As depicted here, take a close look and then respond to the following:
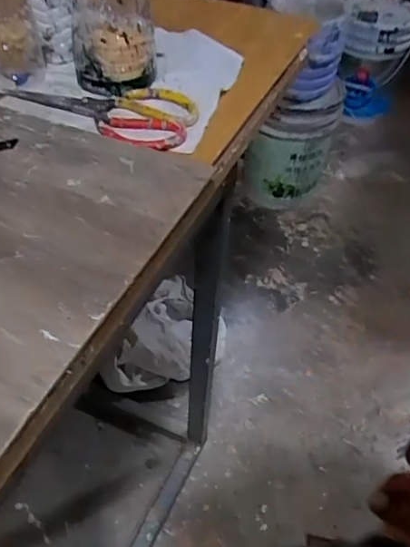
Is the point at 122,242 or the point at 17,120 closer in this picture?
the point at 122,242

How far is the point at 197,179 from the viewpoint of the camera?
0.542m

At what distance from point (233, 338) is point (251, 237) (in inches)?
15.55

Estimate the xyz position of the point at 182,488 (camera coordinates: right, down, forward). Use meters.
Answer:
(-0.049, 0.484, 1.110)

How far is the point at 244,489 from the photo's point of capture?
112.2 centimetres

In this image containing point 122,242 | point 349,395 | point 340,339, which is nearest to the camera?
point 122,242

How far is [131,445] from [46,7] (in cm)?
91.2

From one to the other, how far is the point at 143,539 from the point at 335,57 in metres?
1.353

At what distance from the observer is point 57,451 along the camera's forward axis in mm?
1163

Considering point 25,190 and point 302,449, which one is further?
point 302,449

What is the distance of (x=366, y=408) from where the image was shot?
1.297 metres

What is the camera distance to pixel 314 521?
3.598 feet

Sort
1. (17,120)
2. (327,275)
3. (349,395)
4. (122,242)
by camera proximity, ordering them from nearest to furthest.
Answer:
(122,242), (17,120), (349,395), (327,275)

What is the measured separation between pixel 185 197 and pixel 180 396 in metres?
0.900

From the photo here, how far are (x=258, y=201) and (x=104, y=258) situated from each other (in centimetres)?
138.1

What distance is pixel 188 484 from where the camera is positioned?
44.02 inches

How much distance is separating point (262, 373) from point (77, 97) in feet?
3.076

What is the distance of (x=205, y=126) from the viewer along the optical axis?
628mm

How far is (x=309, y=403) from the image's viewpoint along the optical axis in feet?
4.334

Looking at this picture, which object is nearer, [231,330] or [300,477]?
[300,477]

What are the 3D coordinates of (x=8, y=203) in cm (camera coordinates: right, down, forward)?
(-18.6, -6.5, 49.8)

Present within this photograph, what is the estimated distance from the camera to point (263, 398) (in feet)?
4.385

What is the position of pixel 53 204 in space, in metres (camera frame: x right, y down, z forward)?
(-0.144, -0.064, 0.500)
